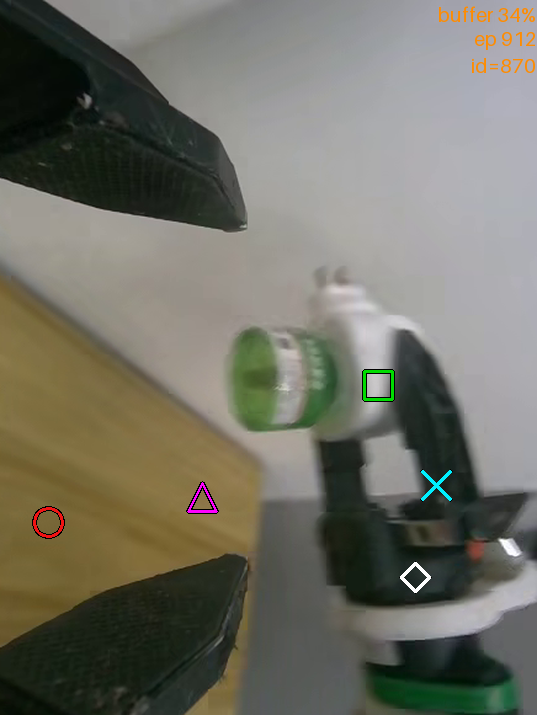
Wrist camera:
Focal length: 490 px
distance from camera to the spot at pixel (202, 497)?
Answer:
51.6 cm
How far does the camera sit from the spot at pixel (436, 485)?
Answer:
16.4 cm
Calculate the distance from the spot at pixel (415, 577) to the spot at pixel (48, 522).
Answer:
28.6 cm
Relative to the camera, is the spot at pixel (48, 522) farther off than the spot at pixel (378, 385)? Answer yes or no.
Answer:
Yes
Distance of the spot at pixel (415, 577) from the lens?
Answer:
16.3 cm
